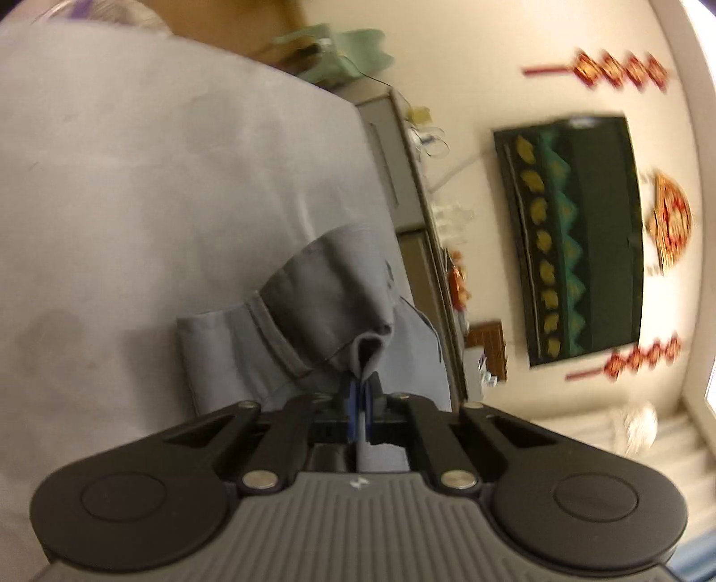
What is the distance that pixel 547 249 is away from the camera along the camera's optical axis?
1.57m

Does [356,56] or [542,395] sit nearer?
[356,56]

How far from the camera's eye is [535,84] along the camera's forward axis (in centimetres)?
127.1

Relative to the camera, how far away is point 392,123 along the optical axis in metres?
1.30

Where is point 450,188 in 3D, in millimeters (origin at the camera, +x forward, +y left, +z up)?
(1648, -466, 610)

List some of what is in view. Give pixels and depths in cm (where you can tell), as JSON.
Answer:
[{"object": "garment", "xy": [331, 296]}, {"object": "dark wall hanging", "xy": [577, 242], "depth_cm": 150.0}]

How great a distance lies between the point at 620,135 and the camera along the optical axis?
1183mm

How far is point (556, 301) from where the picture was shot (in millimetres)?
1680

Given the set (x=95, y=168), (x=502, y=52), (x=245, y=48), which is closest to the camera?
(x=95, y=168)

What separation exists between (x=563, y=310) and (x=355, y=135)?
1.71 metres

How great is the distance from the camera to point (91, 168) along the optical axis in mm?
107

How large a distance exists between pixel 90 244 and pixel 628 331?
7.729ft

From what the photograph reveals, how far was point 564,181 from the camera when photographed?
4.547 ft

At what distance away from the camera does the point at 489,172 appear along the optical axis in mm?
1559

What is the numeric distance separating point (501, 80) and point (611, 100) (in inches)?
26.27

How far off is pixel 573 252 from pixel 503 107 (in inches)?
33.57

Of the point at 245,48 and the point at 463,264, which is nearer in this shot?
the point at 245,48

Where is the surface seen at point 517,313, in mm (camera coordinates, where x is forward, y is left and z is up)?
(1870, -934, -58)
